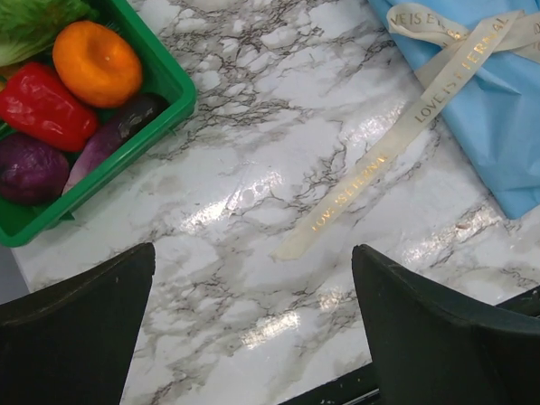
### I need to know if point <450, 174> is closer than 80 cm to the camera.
Yes

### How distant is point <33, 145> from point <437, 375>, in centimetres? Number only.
39.9

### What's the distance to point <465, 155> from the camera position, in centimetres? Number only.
38.1

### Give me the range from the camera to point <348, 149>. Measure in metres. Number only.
0.388

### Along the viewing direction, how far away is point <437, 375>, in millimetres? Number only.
76

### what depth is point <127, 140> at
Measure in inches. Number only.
14.0

